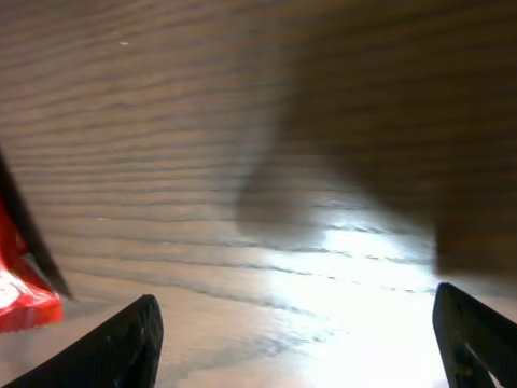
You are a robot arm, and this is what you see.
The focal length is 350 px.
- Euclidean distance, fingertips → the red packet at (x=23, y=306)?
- 13.4cm.
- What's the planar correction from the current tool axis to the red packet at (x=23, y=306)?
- Left 11.9cm / down 4.0cm.
